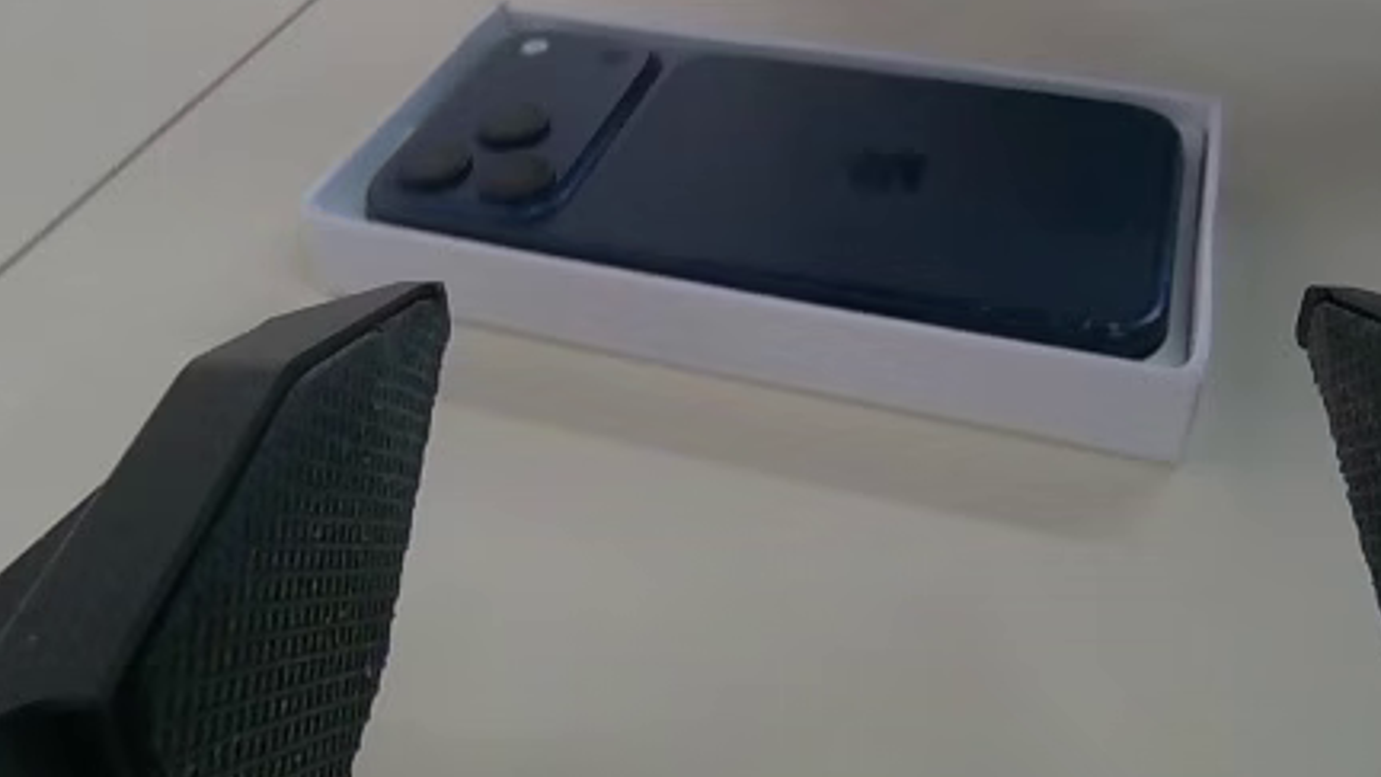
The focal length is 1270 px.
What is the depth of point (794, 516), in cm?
21.0
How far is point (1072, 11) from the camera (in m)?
0.341
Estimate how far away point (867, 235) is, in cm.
23.8
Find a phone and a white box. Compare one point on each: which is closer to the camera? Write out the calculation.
Phone: pixel (1005, 212), depth ~ 24.1 cm
White box: pixel (1062, 394), depth ~ 21.1 cm
Depths: 21.1 < 24.1
Closer to the camera: white box
